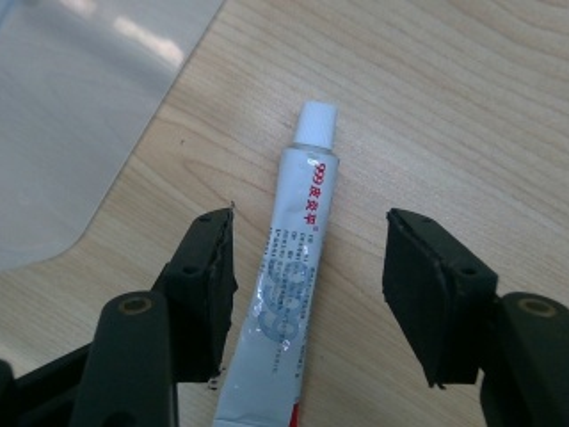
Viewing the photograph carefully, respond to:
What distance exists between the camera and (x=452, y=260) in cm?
7.6

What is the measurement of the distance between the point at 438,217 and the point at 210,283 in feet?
0.370

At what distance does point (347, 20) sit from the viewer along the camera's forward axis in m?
0.157

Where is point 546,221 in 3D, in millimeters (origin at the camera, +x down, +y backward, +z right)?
(3, -156, 105)

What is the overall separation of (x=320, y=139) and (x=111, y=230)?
9.3 cm

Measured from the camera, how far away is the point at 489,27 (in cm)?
15.6

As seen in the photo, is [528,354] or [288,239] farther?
[288,239]

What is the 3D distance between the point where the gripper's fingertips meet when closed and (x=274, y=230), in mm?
31

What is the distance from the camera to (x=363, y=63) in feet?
0.514

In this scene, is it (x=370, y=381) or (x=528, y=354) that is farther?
(x=370, y=381)

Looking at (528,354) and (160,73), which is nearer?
(528,354)

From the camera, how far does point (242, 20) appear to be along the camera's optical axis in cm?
15.7

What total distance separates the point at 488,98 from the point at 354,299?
0.318 feet

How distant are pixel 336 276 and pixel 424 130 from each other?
0.068 metres

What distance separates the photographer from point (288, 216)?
140mm

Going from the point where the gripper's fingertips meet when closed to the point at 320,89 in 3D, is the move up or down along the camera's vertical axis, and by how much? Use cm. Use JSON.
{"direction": "up", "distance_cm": 5.7}

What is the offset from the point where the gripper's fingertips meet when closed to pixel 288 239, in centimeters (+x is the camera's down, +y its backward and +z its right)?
(0.3, -2.8, -0.5)

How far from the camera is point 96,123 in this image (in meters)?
0.157

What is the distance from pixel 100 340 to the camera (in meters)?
0.060

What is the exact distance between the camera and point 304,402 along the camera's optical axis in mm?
158

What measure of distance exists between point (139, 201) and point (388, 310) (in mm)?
111

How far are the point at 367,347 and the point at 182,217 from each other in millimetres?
92

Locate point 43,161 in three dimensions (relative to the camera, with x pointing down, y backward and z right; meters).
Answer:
(-0.022, -0.158, -0.100)

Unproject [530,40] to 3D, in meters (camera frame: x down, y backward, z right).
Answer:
(-0.070, -0.156, 0.099)

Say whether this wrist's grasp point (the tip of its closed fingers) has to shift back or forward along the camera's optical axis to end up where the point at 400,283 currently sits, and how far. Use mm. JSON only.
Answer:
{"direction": "back", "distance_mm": 20}
